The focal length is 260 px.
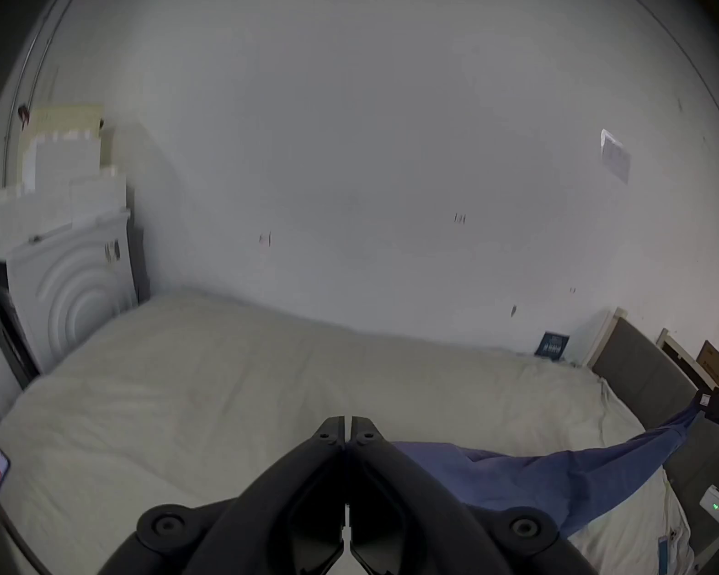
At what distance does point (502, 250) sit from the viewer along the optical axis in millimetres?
840

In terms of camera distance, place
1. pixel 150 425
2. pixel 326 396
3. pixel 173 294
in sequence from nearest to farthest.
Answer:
pixel 150 425
pixel 326 396
pixel 173 294

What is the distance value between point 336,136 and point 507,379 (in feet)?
3.217

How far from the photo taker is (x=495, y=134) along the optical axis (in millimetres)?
695

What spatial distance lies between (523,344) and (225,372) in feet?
3.732

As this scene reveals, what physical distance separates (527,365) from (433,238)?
0.628m

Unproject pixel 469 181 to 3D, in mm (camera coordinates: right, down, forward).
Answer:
(362, -351, 765)

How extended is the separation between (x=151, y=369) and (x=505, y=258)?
1.162m

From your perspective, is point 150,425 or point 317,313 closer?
point 150,425

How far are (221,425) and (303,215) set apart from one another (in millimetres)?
671

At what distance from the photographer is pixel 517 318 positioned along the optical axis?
934 millimetres

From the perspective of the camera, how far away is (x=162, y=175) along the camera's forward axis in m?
0.787

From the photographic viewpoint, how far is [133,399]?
1.309 ft

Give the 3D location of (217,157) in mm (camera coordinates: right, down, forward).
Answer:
(-500, -475, 767)

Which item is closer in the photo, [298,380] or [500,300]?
[298,380]

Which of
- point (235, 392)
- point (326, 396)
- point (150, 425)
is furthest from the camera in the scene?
point (326, 396)

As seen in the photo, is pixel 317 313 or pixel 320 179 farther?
pixel 317 313

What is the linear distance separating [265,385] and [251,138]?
78.1cm

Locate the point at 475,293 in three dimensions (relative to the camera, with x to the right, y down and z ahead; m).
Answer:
(0.432, 0.018, 0.906)

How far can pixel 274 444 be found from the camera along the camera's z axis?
0.432 m

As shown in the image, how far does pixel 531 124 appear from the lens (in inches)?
26.09

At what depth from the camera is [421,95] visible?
2.199ft

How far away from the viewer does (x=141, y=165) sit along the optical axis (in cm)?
76.6
